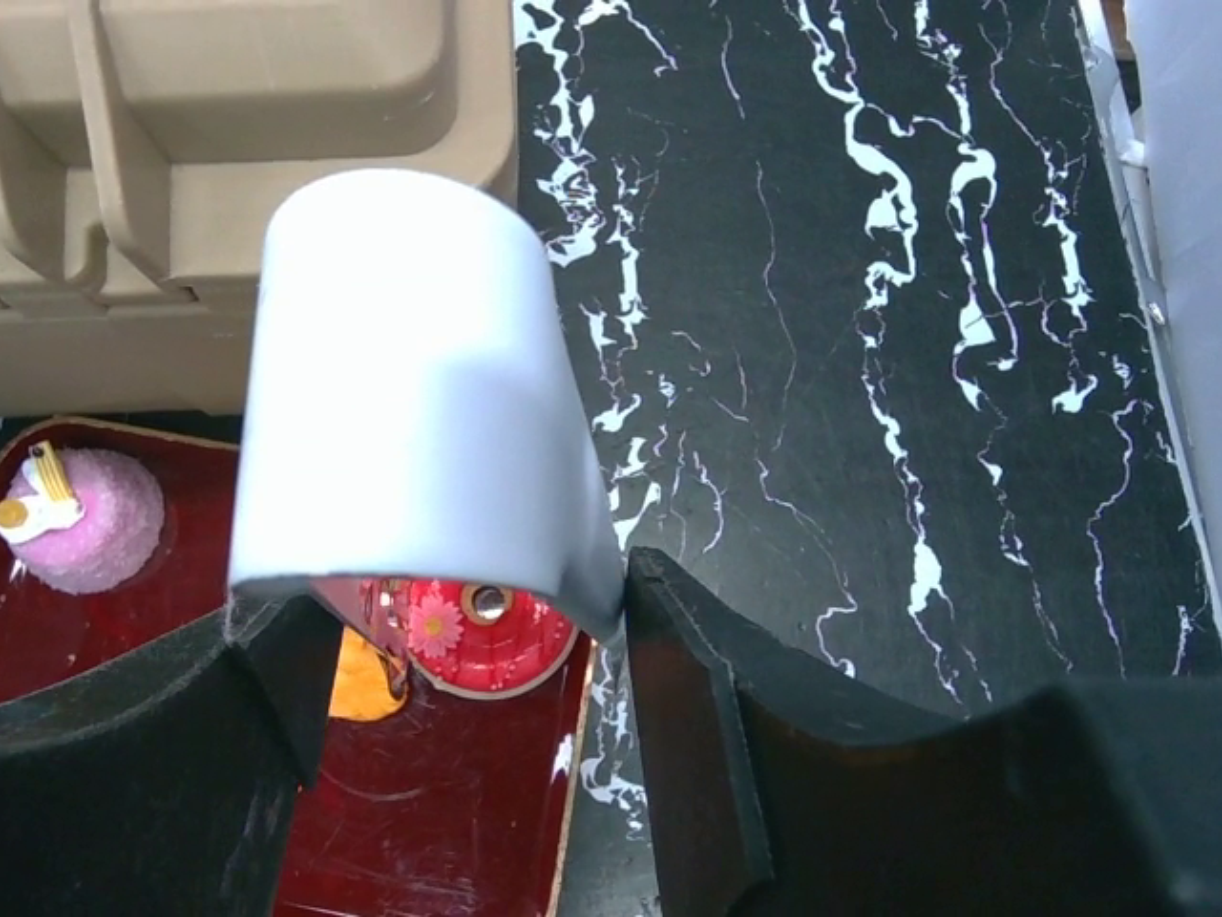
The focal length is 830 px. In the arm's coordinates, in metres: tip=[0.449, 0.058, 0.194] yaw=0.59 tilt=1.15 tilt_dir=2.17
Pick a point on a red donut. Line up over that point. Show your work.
Red donut: at (485, 635)
Where the gripper would land: (481, 564)
Offset right in the picture ≈ -0.009 m
Offset up in the picture ≈ -0.001 m
Picture right, in the arm's axes = (cos(yaw), sin(yaw)) = (cos(0.59), sin(0.59)) = (0.831, 0.556)
Picture up, in the arm's axes = (-sin(yaw), cos(yaw)) = (-0.556, 0.831)
Move = offset right × picture right + offset up × picture up = -0.009 × (0.831, 0.556) + (-0.001) × (-0.556, 0.831) = (-0.007, -0.006) m
Target = tip + move = (0.449, 0.058) + (-0.007, -0.006) = (0.442, 0.052) m
Length of the move = √((-0.007)² + (-0.006)²) = 0.009 m
Lined up to begin with (within 0.02 m)? 0.009 < 0.02, so yes
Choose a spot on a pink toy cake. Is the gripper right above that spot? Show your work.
Pink toy cake: at (81, 539)
Where the gripper would land: (481, 564)
Offset right in the picture ≈ -0.157 m
Offset up in the picture ≈ 0.034 m
Picture right, in the arm's axes = (cos(yaw), sin(yaw)) = (cos(0.59), sin(0.59)) = (0.831, 0.556)
Picture up, in the arm's axes = (-sin(yaw), cos(yaw)) = (-0.556, 0.831)
Move = offset right × picture right + offset up × picture up = -0.157 × (0.831, 0.556) + 0.034 × (-0.556, 0.831) = (-0.149, -0.059) m
Target = tip + move = (0.449, 0.058) + (-0.149, -0.059) = (0.300, -0.001) m
Length of the move = √((-0.149)² + (-0.059)²) = 0.160 m
Lined up (within 0.02 m)? 0.160 ≥ 0.02, so no
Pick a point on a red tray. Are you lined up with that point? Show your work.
Red tray: at (430, 820)
Where the gripper would land: (481, 564)
Offset right in the picture ≈ -0.032 m
Offset up in the picture ≈ -0.065 m
Picture right, in the arm's axes = (cos(yaw), sin(yaw)) = (cos(0.59), sin(0.59)) = (0.831, 0.556)
Picture up, in the arm's axes = (-sin(yaw), cos(yaw)) = (-0.556, 0.831)
Move = offset right × picture right + offset up × picture up = -0.032 × (0.831, 0.556) + (-0.065) × (-0.556, 0.831) = (0.010, -0.072) m
Target = tip + move = (0.449, 0.058) + (0.010, -0.072) = (0.459, -0.014) m
Length of the move = √(0.010² + (-0.072)²) = 0.073 m
Lined up (within 0.02 m)? 0.073 ≥ 0.02, so no
